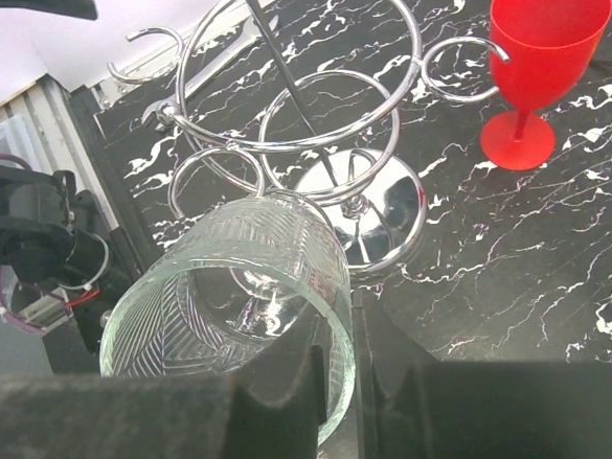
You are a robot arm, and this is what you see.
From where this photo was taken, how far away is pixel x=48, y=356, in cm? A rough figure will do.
around 50 cm
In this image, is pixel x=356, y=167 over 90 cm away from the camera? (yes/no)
no
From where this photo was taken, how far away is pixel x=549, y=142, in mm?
around 449 mm
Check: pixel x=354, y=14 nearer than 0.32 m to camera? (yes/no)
no
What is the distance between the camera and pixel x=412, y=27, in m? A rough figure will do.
around 0.25 m
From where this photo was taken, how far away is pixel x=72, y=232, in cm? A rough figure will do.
around 47 cm
